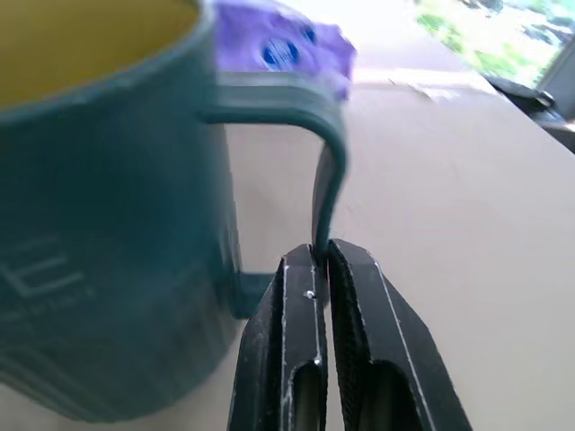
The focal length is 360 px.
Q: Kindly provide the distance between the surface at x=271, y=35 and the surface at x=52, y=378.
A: Roughly 21.0 cm.
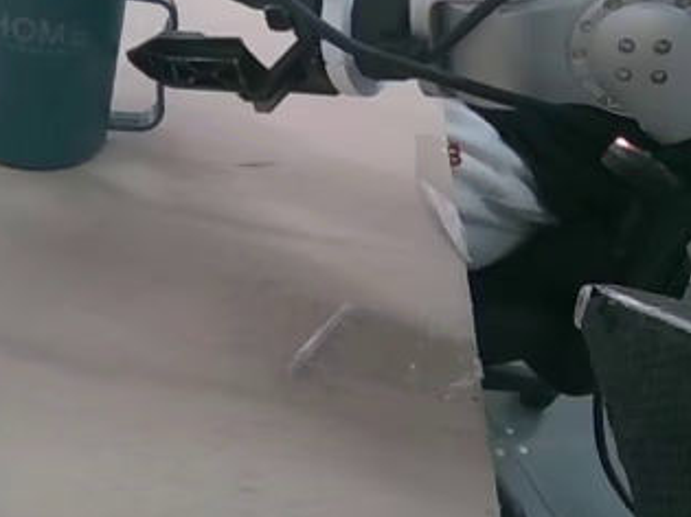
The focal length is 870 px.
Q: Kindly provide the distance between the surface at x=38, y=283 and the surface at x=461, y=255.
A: Roughly 20.2 cm.
